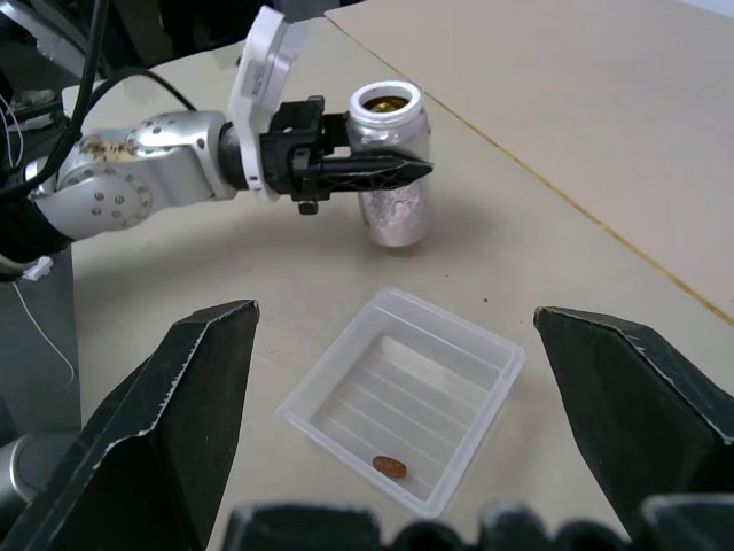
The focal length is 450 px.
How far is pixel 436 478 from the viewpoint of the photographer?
0.797 ft

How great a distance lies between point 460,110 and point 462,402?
326mm

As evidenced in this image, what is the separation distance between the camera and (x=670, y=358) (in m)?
0.07

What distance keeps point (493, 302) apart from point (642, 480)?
0.25 m

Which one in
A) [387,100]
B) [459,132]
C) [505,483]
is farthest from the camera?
[459,132]

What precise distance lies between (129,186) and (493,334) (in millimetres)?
256

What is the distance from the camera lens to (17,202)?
288mm

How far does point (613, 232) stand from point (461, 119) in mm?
200

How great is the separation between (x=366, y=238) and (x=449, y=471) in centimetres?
19.2

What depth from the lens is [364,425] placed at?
26.8cm

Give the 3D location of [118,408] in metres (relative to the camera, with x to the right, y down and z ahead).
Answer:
(-0.033, 0.018, 0.060)

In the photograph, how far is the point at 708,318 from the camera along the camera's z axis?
28.7 centimetres

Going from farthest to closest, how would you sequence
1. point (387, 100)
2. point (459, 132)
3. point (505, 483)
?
point (459, 132), point (387, 100), point (505, 483)

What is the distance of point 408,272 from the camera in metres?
0.34

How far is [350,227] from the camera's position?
380 millimetres

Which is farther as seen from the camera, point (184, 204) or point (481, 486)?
point (184, 204)

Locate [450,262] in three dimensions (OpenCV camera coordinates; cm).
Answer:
(6.6, -1.0, 34.2)

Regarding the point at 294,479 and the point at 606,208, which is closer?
the point at 294,479

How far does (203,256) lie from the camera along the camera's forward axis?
37.6cm

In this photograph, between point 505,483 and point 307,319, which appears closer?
point 505,483

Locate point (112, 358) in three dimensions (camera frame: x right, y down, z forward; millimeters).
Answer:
(-179, 60, 321)

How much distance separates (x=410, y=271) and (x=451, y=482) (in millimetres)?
154

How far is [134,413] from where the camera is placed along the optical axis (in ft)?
0.19
